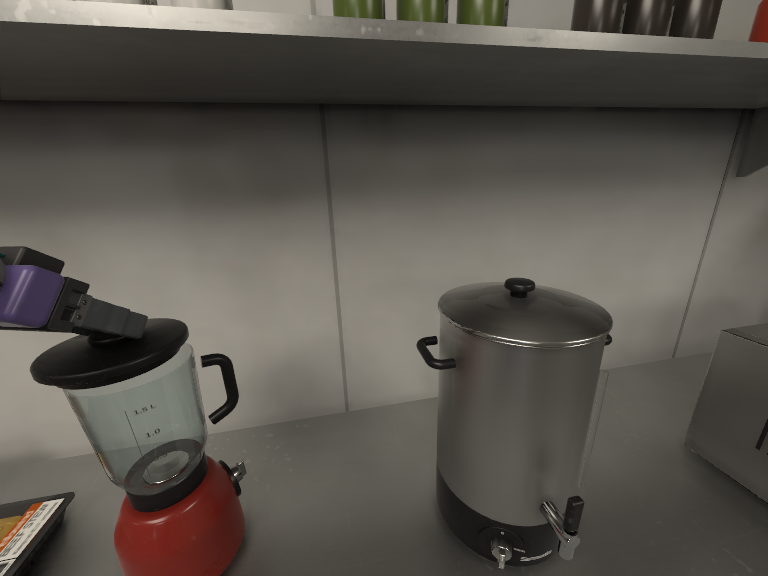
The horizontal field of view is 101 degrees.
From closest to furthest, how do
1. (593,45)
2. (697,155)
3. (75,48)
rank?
1. (75,48)
2. (593,45)
3. (697,155)

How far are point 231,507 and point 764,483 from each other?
0.925m

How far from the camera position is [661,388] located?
0.894 metres

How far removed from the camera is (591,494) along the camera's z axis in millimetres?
603

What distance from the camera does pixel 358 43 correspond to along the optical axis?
38.7cm

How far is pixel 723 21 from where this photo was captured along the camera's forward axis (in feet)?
2.577

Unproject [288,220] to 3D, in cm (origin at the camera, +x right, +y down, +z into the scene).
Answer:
(-21.8, -15.4, 72.2)

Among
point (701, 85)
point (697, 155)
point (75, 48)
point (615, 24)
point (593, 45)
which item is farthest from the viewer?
point (697, 155)

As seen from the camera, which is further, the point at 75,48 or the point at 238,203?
the point at 238,203

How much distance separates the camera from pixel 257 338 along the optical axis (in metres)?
0.791

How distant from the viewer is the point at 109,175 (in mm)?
629

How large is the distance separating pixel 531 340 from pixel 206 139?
2.301ft

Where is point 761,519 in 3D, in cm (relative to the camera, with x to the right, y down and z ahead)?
(65.7, 40.3, 55.0)

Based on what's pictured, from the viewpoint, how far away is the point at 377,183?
0.737 m

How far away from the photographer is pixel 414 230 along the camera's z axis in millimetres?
788

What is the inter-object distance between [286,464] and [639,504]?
2.272 ft

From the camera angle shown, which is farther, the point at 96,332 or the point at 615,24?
the point at 615,24

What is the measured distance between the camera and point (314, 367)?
0.847 metres

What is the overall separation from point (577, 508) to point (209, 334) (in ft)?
2.544

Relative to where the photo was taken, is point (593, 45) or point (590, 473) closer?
point (593, 45)

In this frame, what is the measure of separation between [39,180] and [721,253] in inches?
70.74

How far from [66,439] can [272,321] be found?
1.886ft

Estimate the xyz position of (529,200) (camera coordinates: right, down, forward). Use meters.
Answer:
(0.380, -0.229, 0.826)
